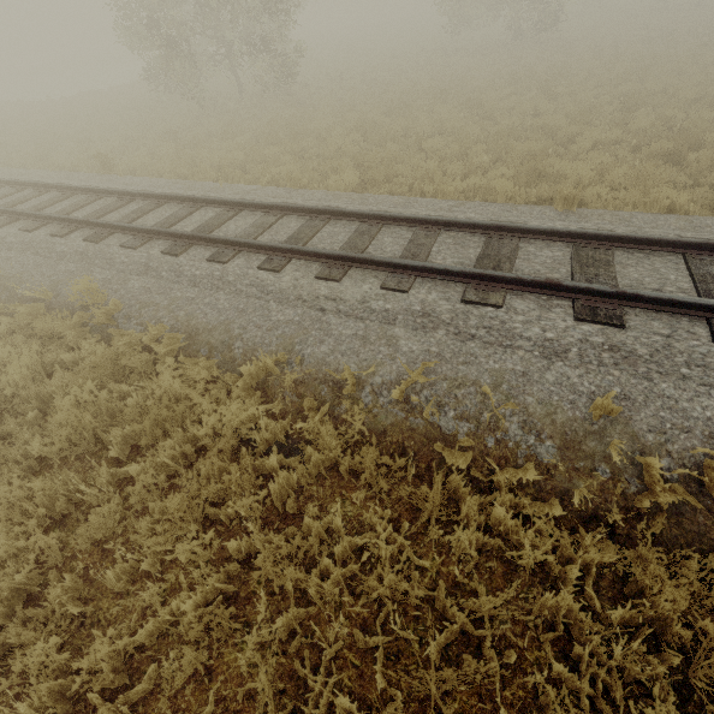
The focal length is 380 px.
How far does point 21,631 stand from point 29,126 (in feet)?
84.1

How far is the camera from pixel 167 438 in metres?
4.46

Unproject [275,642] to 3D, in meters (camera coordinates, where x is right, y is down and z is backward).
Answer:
(-0.62, 2.18, -2.98)

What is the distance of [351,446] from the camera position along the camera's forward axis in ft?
14.9

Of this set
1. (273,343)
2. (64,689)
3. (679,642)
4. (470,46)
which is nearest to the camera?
(679,642)

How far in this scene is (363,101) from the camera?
1623 centimetres

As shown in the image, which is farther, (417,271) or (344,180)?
(344,180)

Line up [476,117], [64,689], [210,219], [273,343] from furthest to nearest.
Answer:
[476,117] > [210,219] > [273,343] > [64,689]

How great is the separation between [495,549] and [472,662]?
1005 mm

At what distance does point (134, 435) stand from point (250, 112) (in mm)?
16865

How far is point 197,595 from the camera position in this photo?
3.38 metres

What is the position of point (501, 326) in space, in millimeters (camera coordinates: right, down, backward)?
(1830, -395, -4895)

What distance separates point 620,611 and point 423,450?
202 cm

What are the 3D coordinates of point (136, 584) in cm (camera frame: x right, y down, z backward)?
(-210, 216, -367)

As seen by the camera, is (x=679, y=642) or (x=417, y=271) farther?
(x=417, y=271)

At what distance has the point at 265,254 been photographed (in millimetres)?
6586

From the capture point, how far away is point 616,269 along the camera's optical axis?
18.1ft

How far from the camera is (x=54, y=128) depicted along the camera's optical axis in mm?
18393

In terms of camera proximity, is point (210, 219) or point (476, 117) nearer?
point (210, 219)

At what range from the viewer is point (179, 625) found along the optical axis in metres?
3.41

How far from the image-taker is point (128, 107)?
19.7m

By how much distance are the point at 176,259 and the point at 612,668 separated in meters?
7.64
